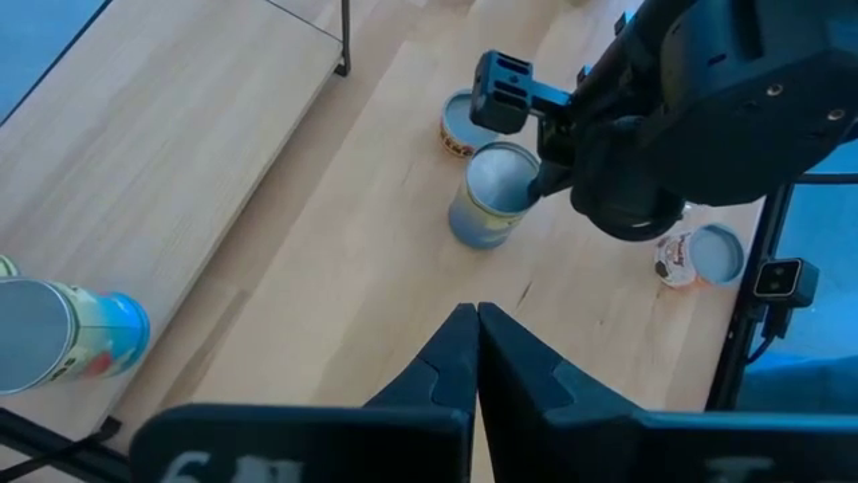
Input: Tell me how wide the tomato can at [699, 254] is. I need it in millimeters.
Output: Close to 58 mm.
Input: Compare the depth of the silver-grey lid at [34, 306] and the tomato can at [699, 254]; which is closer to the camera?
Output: It looks like the silver-grey lid is nearer.
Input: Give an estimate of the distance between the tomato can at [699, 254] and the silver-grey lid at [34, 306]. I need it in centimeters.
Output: My estimate is 53.4 cm.
